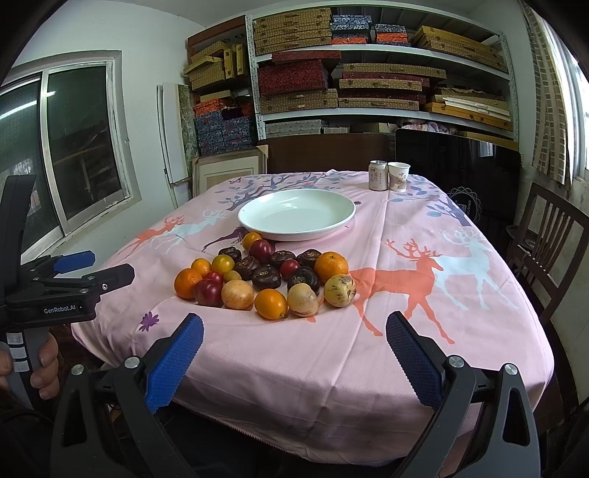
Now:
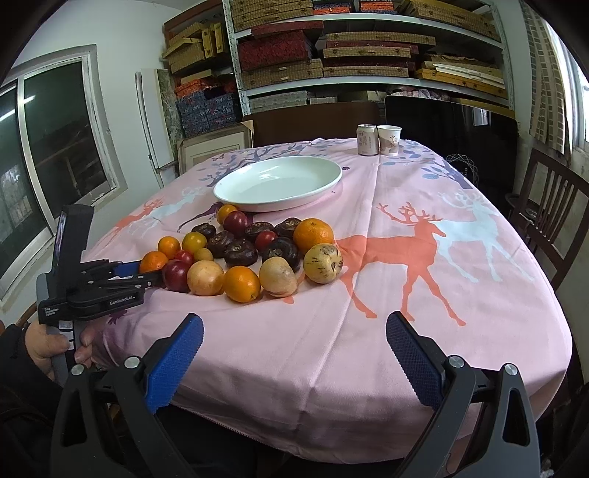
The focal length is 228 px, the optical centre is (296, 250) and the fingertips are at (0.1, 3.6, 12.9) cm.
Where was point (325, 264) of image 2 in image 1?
[342, 291]
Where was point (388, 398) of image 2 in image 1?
[392, 396]
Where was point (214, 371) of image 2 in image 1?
[248, 374]
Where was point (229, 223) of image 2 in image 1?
[255, 250]
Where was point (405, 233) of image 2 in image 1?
[408, 267]
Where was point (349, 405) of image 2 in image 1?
[360, 401]
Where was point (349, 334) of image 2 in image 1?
[360, 348]
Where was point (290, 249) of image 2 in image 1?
[312, 277]
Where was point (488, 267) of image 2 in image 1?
[478, 298]
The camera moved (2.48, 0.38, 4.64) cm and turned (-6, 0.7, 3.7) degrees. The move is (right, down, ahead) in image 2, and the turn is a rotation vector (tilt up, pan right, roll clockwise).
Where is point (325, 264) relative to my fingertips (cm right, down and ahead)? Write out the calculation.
In image 1: (342, 291)
Lens distortion: too large to triangulate
Depth ≈ 21.4 cm
Right of the camera = (x − centre x) × depth ÷ focal length = (325 − 296) × 21.4 ÷ 228 = 2.7 cm
Down from the camera = (y − centre y) × depth ÷ focal length = (264 − 250) × 21.4 ÷ 228 = 1.3 cm
From the fingertips = (right, down, depth) − fingertips = (2.7, 1.3, 21.4) − (0.1, 3.6, 12.9) = (2.6, -2.3, 8.5) cm
Would the fingertips close on that exact spot? no
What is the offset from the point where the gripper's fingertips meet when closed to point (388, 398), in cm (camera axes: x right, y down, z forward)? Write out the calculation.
In image 1: (392, 396)
Lens distortion: too large to triangulate
Depth ≈ 11.8 cm
Right of the camera ≈ 6.2 cm
Down from the camera ≈ 9.8 cm
From the fingertips = (right, down, depth) − fingertips = (6.2, 9.8, 11.8) − (0.1, 3.6, 12.9) = (6.1, 6.2, -1.1) cm
Would the fingertips close on that exact spot? no
